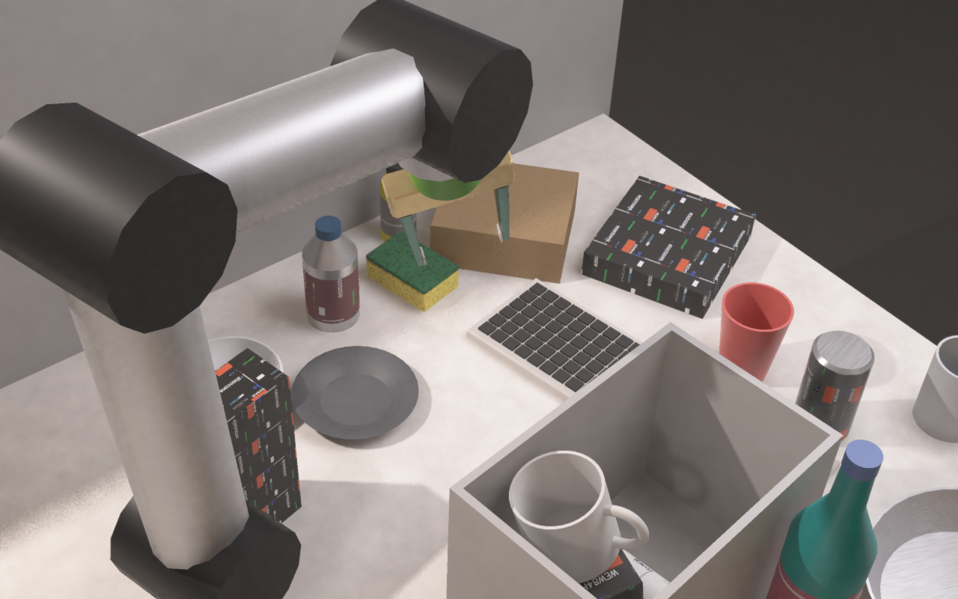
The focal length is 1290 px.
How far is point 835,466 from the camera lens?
140.4 cm

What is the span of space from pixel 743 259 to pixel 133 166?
1.06 meters

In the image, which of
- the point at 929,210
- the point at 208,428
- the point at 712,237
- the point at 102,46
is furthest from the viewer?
the point at 929,210

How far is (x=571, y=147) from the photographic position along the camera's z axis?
6.023ft

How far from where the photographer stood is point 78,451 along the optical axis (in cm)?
139.9

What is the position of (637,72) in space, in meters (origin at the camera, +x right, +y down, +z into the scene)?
(0.389, -0.558, 3.162)

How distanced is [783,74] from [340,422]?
2.08m

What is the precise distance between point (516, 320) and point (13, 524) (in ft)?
1.99

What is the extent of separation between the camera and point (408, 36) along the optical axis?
956 mm

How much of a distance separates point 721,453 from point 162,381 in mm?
625

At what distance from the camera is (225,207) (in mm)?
810

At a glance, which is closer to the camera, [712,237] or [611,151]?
[712,237]

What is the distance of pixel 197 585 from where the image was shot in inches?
40.50

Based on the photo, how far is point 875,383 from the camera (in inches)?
59.63

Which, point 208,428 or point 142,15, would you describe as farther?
point 142,15

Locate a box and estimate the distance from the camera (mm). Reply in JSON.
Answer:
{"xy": [668, 245], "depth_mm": 1623}

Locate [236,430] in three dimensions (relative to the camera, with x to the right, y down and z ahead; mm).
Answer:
(-224, 121, 1192)

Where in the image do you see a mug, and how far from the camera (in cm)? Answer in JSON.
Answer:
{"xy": [565, 500], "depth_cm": 120.4}

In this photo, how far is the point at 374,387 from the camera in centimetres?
147.8
